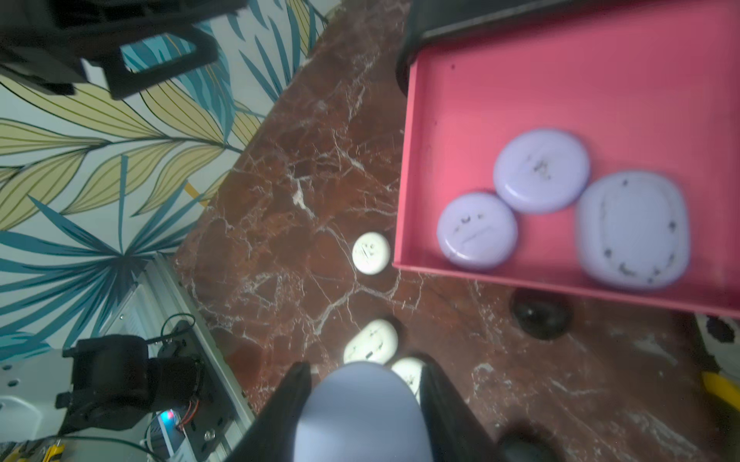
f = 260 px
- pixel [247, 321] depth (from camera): 39.4cm.
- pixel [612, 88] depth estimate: 15.6cm.
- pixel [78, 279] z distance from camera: 49.5cm.
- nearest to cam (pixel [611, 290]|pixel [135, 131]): Pixel [611, 290].
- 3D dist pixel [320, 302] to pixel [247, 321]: 13.1cm.
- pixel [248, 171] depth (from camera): 52.6cm.
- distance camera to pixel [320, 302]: 34.9cm.
